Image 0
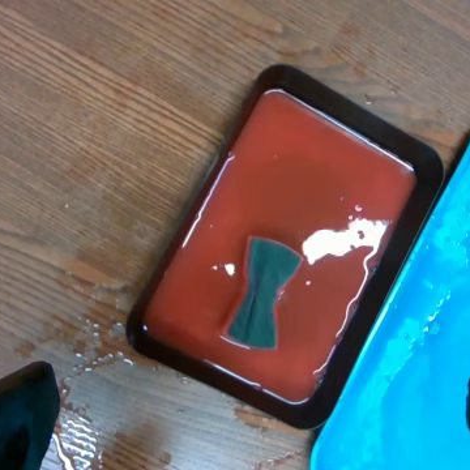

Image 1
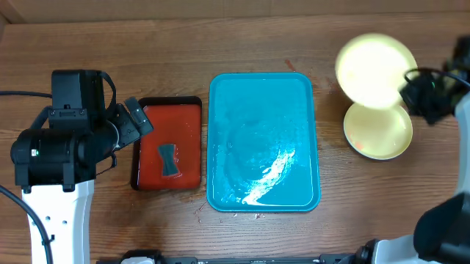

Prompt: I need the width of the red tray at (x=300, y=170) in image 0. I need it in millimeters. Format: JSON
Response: {"answer_mm": 199}

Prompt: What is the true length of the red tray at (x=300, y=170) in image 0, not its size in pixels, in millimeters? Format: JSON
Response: {"answer_mm": 293}

